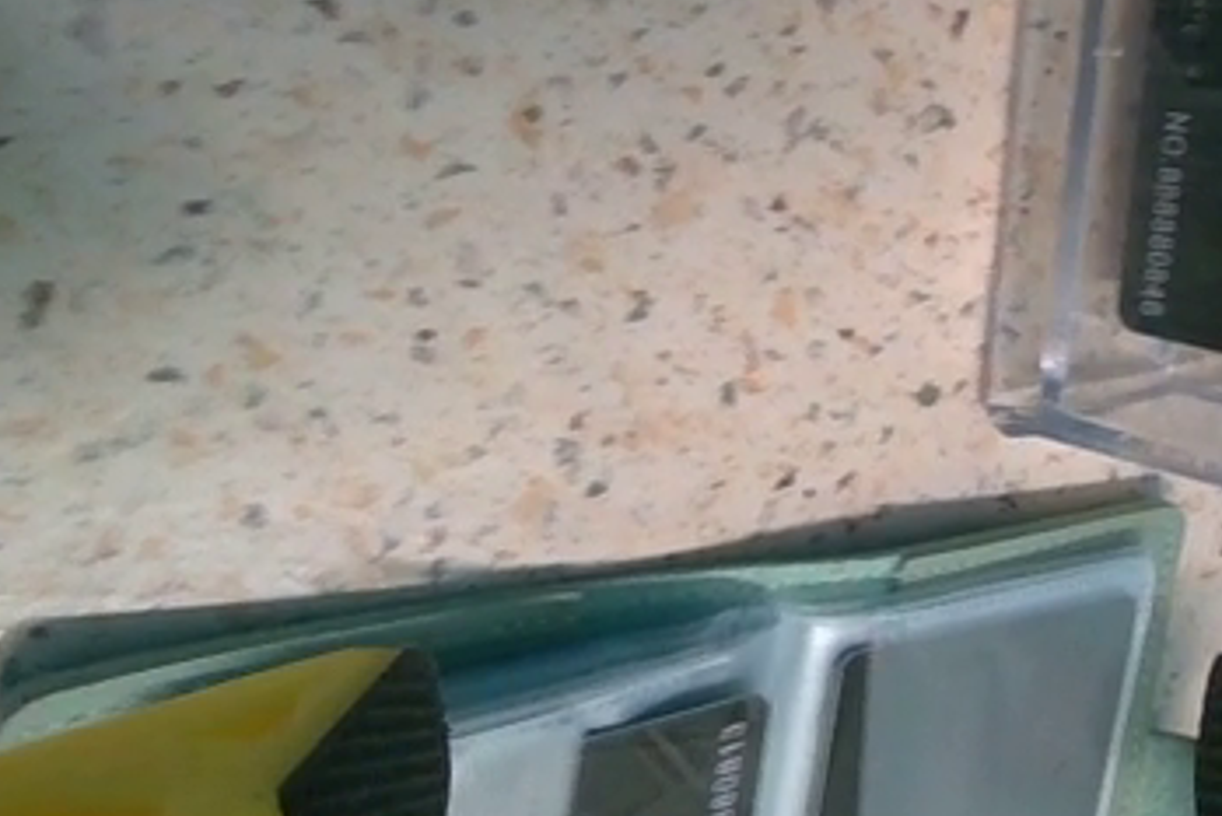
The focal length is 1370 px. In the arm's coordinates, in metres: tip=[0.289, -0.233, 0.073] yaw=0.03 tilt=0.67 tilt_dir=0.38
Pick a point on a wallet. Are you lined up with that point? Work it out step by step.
Wallet: at (593, 593)
Going straight down, the gripper lands at: (466, 426)
Offset right in the image ≈ 0.012 m
Offset up in the image ≈ -0.022 m
Image right, in the arm's axes = (cos(yaw), sin(yaw)) = (cos(0.03), sin(0.03)) = (1.000, 0.030)
Image up, in the arm's axes = (-sin(yaw), cos(yaw)) = (-0.030, 1.000)
Move = offset right * image right + offset up * image up = 0.012 * (1.000, 0.030) + (-0.022) * (-0.030, 1.000) = (0.013, -0.022) m
New position = tip + move = (0.289, -0.233) + (0.013, -0.022) = (0.302, -0.255) m
Length of the move = sqrt(0.013^2 + (-0.022)^2) = 0.026 m
Lined up (within 0.02 m)? 0.026 >= 0.02, so no
